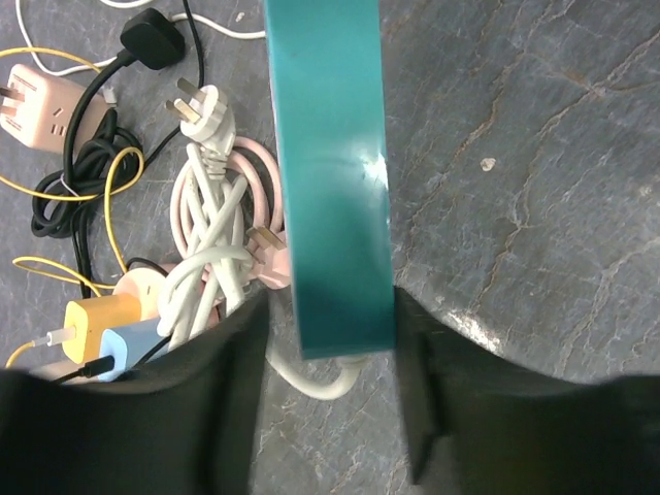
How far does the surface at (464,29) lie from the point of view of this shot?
211 millimeters
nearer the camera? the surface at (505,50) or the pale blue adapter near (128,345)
the surface at (505,50)
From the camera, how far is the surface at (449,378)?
74 millimeters
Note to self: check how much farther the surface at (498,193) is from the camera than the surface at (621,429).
173 millimeters
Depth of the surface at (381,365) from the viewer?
246 millimeters
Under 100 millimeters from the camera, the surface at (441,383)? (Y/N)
Y
